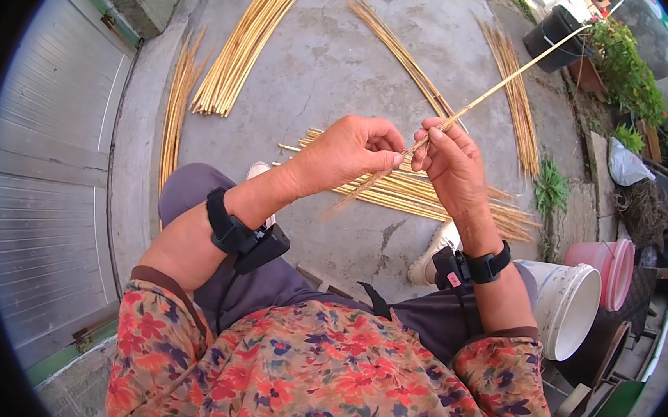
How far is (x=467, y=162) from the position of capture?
0.23m

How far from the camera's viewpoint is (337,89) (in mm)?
702

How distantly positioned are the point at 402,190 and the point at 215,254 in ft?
1.97

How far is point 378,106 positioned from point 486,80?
0.56 m

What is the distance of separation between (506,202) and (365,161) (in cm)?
79.4

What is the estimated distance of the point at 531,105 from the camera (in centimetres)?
76.5

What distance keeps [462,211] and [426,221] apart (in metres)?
0.49

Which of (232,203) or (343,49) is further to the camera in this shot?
(343,49)

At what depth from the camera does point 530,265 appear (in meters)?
0.60

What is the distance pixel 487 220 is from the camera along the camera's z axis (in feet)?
0.78

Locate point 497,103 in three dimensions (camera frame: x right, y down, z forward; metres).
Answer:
(0.648, -0.424, 0.731)

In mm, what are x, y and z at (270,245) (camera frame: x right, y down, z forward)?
(-71, 41, 258)

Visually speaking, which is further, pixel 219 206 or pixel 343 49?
pixel 343 49

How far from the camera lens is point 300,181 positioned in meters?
0.21

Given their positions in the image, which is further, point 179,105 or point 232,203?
point 179,105

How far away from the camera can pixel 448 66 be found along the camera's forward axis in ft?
2.43

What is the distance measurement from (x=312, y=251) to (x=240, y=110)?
1.647ft

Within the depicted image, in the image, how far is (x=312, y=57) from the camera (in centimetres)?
69.5

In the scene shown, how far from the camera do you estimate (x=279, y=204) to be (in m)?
0.23

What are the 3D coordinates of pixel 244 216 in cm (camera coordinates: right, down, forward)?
(-8.5, 0.7, 21.8)

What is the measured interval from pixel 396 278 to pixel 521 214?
0.58 meters
